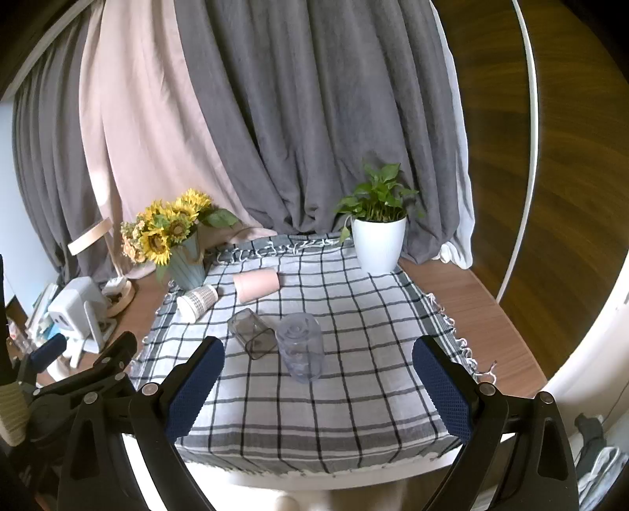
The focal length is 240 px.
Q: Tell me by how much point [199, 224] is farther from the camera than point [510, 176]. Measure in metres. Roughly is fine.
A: 0.28 metres
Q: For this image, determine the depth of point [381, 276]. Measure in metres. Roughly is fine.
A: 0.62 metres
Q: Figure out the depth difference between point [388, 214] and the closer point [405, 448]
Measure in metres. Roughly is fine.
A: 0.30 metres
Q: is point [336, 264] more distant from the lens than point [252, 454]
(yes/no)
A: Yes
